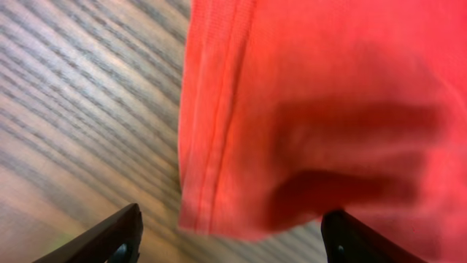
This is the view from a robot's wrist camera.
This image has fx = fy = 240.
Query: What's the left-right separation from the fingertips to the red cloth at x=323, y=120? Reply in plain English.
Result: The arm's lateral step to align the jaws with the red cloth at x=323, y=120 is 3.5 cm right.
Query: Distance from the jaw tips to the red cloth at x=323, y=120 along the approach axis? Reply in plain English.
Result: Only counting the approach direction, the red cloth at x=323, y=120 is forward of the fingertip plane by 1.1 cm.
